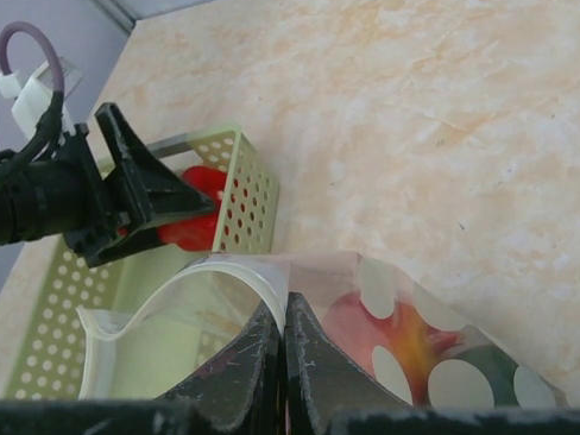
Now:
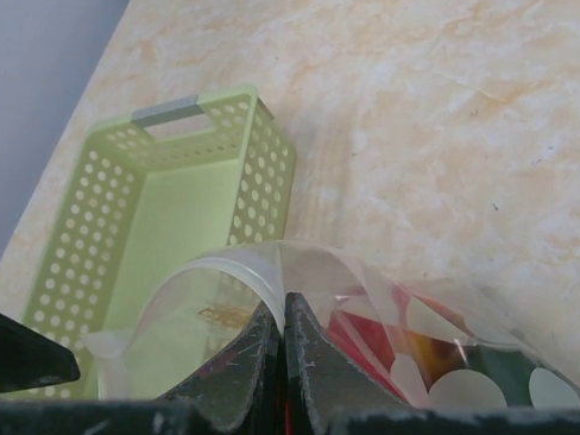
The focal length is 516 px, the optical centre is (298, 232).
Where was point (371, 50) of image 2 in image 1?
[346, 88]
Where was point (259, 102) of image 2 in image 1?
[243, 138]
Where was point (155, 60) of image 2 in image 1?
[147, 103]
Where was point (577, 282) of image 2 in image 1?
[537, 291]
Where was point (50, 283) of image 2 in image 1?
[48, 310]
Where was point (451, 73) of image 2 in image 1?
[418, 107]
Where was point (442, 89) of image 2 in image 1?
[411, 122]
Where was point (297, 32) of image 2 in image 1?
[279, 74]
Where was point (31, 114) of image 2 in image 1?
hidden
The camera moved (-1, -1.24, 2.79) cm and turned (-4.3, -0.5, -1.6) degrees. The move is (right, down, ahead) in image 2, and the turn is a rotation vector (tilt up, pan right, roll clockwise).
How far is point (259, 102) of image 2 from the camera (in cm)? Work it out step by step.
In image 1: (243, 138)
Lens distortion: small
With the camera's turn undone = (243, 138) rotated by (4.3, 0.5, 1.6) degrees = (250, 96)
Disparity in x = 250 - 259 = -9 px, too small to triangulate
Depth by eye ~ 41.1 cm
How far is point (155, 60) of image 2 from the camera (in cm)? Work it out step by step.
In image 1: (147, 103)
Lens distortion: small
With the camera's turn undone = (147, 103) rotated by (4.3, 0.5, 1.6) degrees = (153, 57)
Disparity in y = 57 - 60 = -3 px, too small to triangulate
Depth by eye ~ 65.7 cm
